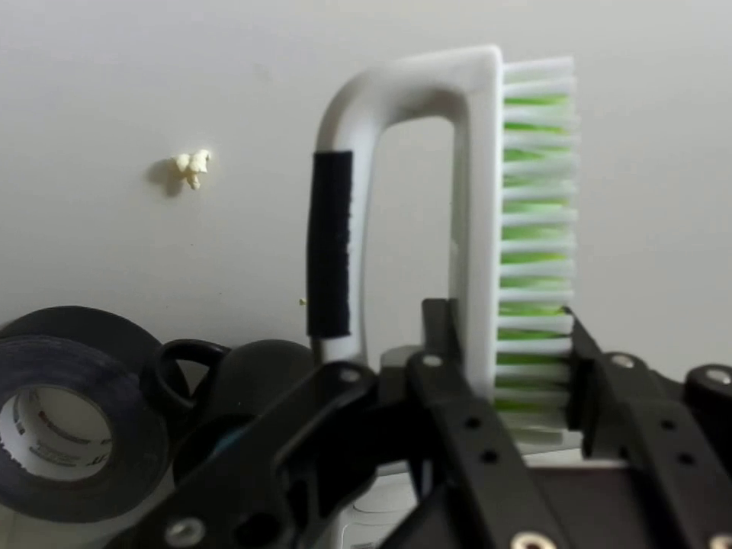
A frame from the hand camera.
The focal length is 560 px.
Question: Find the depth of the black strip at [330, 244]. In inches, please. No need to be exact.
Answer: It's about 5 in away.

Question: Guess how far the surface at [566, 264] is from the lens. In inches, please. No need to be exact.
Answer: 5 in from the camera.

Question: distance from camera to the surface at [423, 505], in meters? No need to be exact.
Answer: About 0.09 m from the camera.

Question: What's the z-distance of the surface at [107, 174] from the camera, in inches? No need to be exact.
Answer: The depth is 15 in.

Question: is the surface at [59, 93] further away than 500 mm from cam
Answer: no

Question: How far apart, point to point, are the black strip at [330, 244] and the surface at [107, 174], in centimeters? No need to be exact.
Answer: Close to 30 cm.

